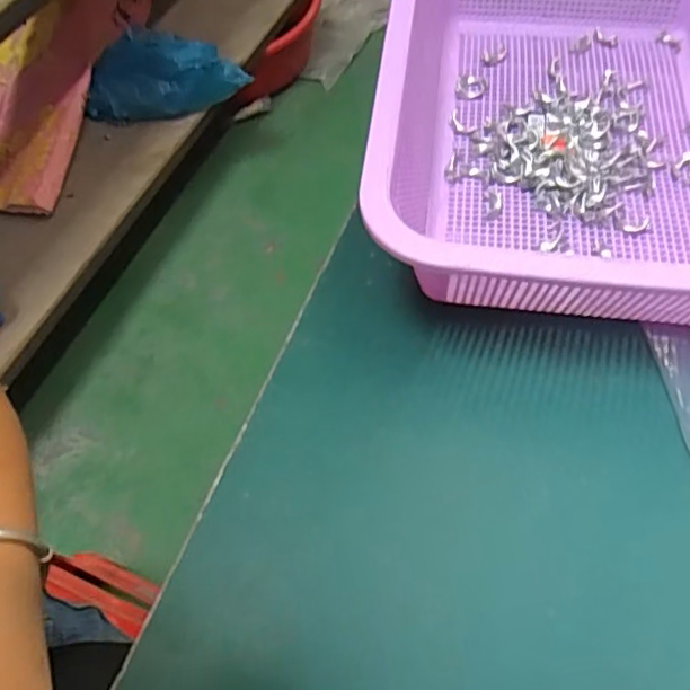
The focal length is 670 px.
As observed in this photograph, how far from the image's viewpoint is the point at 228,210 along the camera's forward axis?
1297 millimetres

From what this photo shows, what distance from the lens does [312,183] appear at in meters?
1.34

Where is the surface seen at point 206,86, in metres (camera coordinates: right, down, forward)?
(-0.235, -0.442, 1.108)

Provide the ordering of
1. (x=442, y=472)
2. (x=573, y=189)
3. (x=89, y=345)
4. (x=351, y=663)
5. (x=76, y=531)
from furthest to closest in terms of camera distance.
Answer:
(x=89, y=345), (x=76, y=531), (x=573, y=189), (x=442, y=472), (x=351, y=663)

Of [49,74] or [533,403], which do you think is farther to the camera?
[49,74]

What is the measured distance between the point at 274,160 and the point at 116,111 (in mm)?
329

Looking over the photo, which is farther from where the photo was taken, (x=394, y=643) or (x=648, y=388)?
(x=648, y=388)

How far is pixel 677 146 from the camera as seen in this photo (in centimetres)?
38.6

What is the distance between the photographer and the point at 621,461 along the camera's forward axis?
307 mm

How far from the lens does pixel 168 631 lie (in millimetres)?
278

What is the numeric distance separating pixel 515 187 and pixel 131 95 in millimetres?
939

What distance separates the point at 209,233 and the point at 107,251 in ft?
0.78

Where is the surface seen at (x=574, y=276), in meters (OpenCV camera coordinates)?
(0.088, -0.027, 0.258)

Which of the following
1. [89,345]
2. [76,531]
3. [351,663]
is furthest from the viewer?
[89,345]

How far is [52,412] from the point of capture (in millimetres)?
1099

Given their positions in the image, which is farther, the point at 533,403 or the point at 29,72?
the point at 29,72

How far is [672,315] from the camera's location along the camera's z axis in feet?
1.05

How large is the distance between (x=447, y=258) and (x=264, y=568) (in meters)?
0.15

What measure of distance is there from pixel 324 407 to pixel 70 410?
90.7cm

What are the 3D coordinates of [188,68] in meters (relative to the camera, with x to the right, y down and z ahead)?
(-0.259, -0.460, 1.076)

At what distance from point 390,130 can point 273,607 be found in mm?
211

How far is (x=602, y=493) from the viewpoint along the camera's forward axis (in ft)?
0.99

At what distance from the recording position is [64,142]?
41.82 inches
